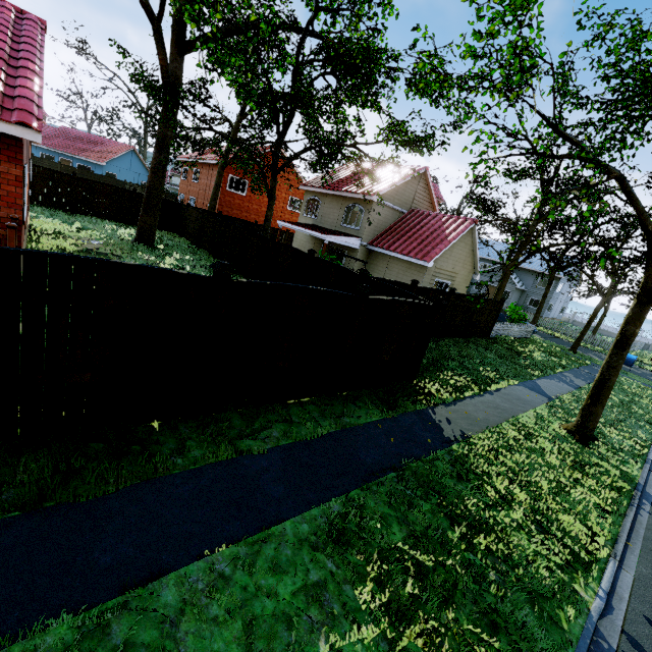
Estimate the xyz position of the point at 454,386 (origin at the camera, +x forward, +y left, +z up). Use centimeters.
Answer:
(1003, -397, -187)

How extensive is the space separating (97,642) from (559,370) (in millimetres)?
20002

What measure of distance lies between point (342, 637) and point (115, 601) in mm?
2103

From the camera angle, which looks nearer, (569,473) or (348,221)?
(569,473)

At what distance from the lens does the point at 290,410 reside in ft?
21.2

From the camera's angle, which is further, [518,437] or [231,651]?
[518,437]

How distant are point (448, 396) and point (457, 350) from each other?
578 cm

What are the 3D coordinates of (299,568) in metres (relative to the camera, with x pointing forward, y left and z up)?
(3.60, 0.30, -2.68)

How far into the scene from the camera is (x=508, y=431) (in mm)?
8352

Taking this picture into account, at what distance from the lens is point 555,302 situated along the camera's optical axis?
47.4 meters

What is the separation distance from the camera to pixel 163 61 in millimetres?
15000

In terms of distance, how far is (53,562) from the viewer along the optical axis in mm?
3002

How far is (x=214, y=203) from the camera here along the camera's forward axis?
28.8 meters

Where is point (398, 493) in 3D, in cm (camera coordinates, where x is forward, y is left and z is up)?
(515, -115, -265)

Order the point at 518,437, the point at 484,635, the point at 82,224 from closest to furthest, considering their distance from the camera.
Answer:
the point at 484,635
the point at 518,437
the point at 82,224

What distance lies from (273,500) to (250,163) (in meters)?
13.1

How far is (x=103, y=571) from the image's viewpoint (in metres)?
3.05

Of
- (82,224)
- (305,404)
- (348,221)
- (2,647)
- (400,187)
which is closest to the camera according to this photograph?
(2,647)

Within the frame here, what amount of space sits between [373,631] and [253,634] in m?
1.20

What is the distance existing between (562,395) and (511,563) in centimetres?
1067

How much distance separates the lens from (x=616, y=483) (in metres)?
7.49

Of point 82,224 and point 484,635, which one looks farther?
point 82,224

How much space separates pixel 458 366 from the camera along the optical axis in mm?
12531
